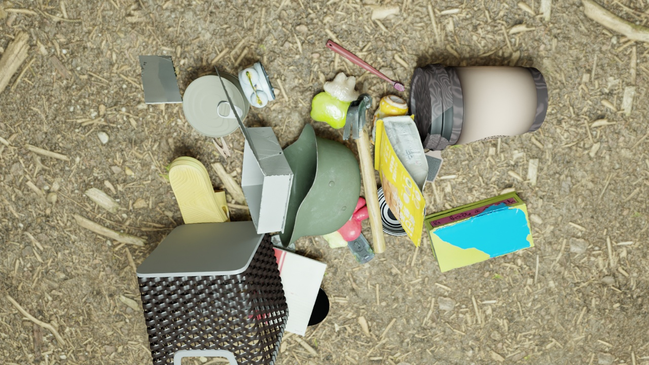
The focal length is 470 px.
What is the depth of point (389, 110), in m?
0.957
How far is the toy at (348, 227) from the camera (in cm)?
107.4
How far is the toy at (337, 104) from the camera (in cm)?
98.5
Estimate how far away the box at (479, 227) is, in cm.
106.8
